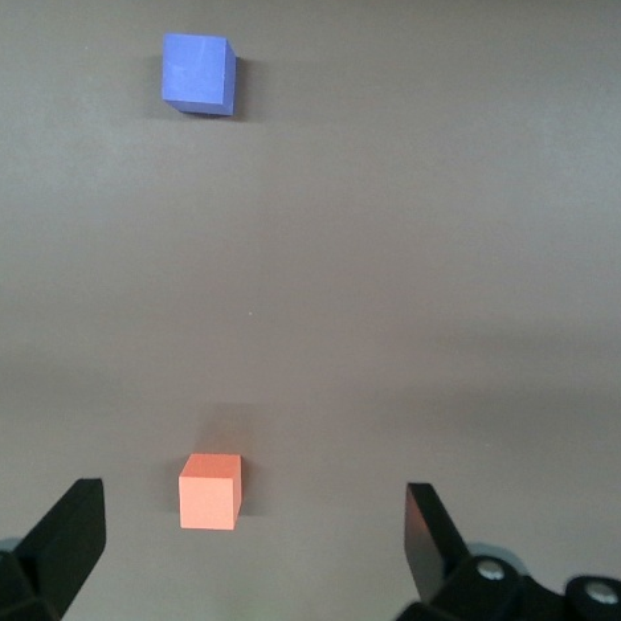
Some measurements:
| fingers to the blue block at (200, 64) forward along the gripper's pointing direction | 35 cm |
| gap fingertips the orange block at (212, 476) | 44 cm |
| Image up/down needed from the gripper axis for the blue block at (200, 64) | Up |
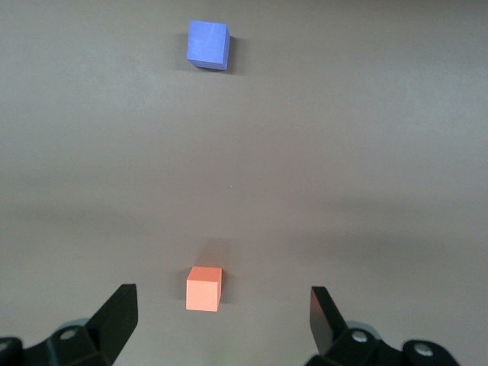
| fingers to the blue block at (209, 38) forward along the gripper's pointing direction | 34 cm |
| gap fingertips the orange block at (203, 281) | 42 cm |
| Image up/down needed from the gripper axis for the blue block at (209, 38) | Up |
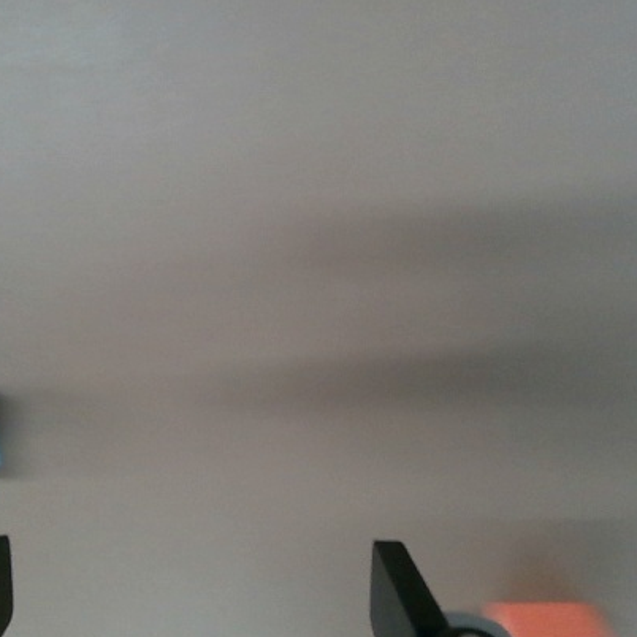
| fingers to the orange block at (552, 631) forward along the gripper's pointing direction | 21 cm |
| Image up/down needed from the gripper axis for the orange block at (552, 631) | Down |
